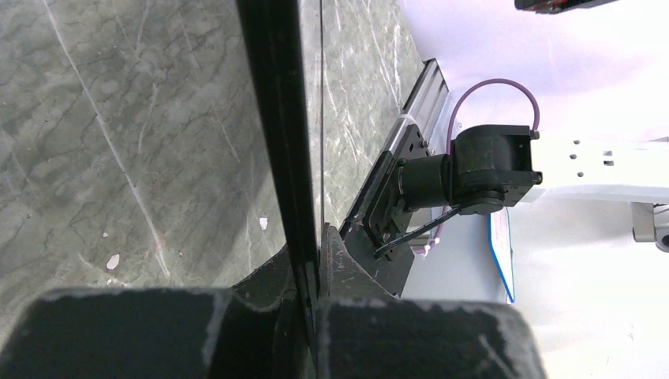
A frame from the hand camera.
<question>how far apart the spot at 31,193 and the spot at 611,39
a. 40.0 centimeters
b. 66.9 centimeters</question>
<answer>b</answer>
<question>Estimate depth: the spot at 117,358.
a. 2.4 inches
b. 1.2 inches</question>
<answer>b</answer>
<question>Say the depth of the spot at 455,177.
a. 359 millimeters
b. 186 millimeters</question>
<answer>a</answer>
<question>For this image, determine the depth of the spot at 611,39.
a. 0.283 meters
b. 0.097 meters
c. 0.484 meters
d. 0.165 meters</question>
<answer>c</answer>
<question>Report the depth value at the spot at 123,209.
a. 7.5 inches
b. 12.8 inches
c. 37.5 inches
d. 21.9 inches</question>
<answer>a</answer>
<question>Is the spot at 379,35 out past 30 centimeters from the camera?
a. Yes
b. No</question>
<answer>a</answer>
